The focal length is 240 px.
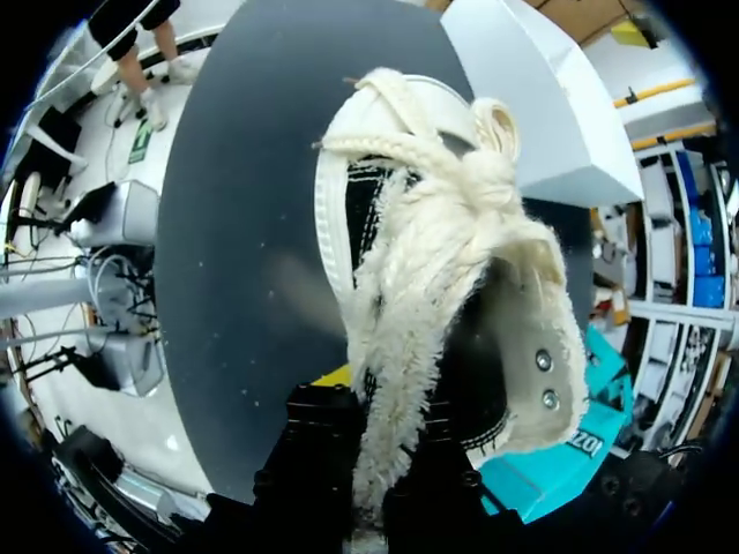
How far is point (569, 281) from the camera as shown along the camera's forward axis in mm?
312

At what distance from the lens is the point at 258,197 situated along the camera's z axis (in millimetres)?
206

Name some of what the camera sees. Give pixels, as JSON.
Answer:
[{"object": "shoe", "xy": [463, 231]}]

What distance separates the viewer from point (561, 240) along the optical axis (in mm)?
304

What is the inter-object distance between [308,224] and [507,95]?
285 millimetres

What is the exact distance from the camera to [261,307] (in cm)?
20.9

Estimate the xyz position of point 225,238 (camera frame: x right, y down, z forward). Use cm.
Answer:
(-13.5, -3.3, 20.0)

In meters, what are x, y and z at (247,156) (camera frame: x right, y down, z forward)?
(-0.122, -0.116, 0.202)

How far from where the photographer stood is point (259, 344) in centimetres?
20.8

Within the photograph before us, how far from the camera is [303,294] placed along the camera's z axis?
0.715 feet

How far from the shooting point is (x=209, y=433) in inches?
7.51

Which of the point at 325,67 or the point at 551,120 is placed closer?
the point at 551,120

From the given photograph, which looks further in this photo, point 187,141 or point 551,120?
point 187,141

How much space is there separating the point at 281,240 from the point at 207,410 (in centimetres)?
20.5

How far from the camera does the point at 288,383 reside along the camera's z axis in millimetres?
214

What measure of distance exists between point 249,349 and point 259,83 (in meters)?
0.293

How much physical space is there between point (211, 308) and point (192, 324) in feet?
0.100
